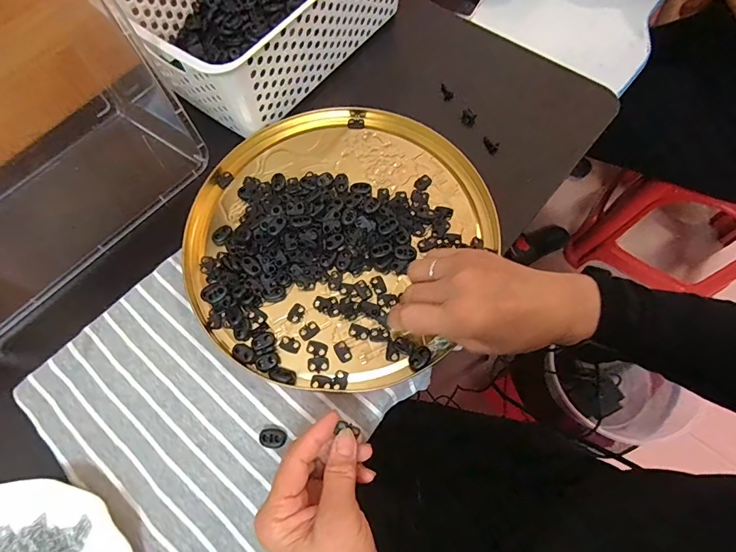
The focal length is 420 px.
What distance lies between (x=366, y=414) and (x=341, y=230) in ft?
0.554

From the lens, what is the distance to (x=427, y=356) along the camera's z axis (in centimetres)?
36.2

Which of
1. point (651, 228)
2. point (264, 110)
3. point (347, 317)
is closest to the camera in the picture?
point (347, 317)

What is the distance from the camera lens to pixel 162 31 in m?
0.488

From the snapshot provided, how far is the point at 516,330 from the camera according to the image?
29.7 centimetres

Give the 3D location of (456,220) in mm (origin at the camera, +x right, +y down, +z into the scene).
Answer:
(86, -55, 417)

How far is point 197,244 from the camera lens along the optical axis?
0.410 meters

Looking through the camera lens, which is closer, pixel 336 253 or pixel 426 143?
pixel 336 253

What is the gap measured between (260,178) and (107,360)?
0.230 meters

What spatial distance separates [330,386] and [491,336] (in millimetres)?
142

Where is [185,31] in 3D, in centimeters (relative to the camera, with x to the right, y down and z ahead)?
(-21.7, -29.1, 49.4)

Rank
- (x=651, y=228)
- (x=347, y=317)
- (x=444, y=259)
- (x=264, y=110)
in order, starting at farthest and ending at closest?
(x=651, y=228)
(x=264, y=110)
(x=347, y=317)
(x=444, y=259)

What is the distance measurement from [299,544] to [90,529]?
0.181 meters

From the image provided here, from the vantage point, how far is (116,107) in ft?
1.594

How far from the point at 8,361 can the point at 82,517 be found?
18.2 centimetres

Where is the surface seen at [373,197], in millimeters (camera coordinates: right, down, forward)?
(5, -78, 424)

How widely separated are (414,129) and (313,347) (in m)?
0.258

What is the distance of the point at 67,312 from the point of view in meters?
0.435

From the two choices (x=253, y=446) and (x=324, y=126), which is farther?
(x=324, y=126)

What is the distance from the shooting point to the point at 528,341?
29.9 cm

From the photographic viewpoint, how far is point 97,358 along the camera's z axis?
375mm

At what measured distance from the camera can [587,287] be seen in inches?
12.32
